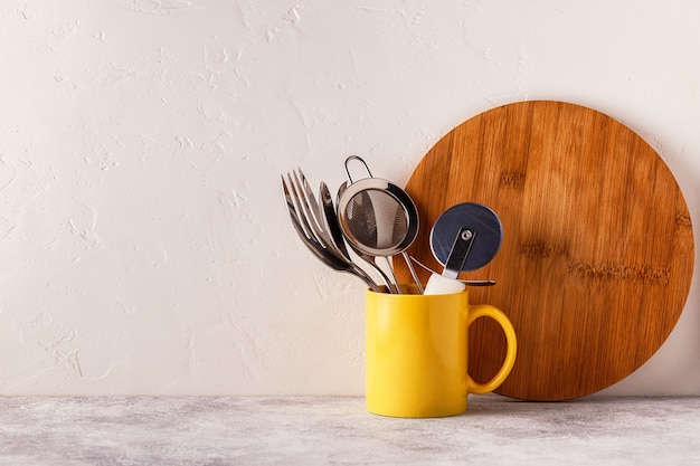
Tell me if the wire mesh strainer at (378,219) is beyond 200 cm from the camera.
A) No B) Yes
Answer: A
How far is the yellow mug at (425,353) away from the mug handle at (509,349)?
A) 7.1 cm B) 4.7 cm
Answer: A
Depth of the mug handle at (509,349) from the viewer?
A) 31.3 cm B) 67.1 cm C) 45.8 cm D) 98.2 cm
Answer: D
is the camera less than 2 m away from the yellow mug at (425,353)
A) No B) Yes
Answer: B
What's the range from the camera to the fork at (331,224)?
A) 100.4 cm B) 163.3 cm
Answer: A
